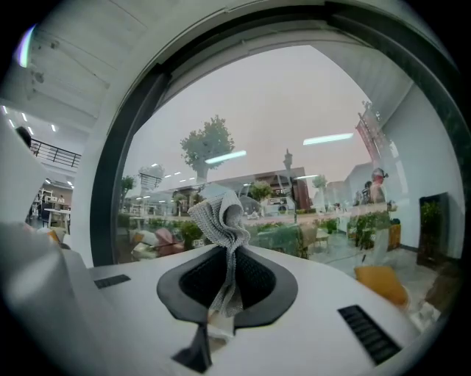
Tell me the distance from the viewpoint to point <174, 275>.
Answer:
Approximately 2.1 inches.
